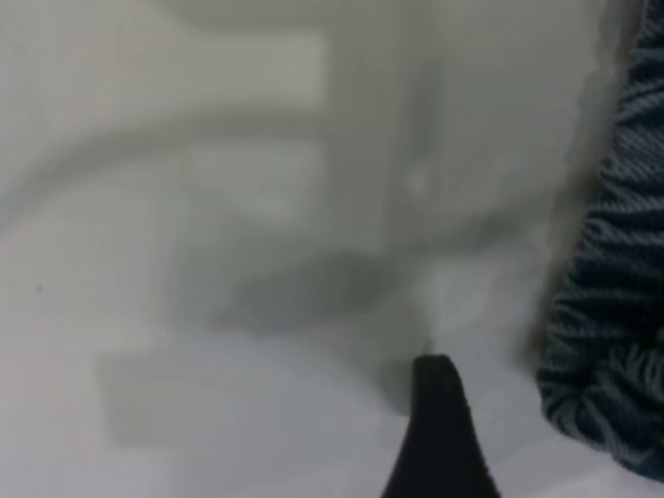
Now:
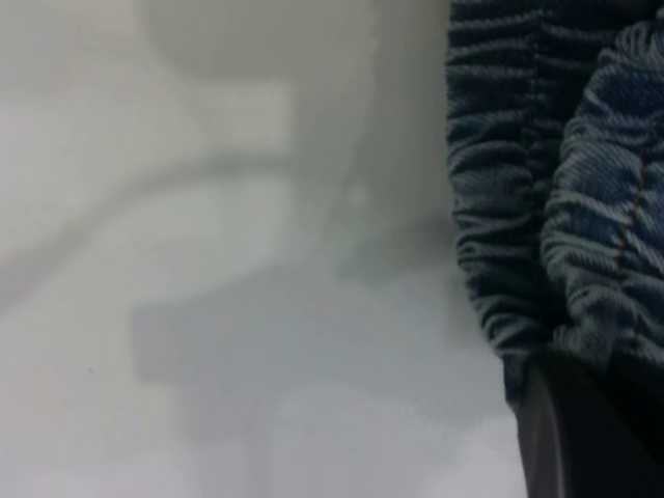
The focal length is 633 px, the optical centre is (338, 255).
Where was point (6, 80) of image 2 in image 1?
out of view
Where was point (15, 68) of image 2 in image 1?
out of view
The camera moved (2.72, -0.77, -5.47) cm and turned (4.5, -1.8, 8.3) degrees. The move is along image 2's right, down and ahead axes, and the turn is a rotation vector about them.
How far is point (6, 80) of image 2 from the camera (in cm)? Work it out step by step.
In image 1: out of view, so can't triangulate
Depth by eye: about 22.4 cm
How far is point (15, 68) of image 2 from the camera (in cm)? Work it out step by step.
In image 1: out of view, so can't triangulate
Depth by eye: about 22.3 cm
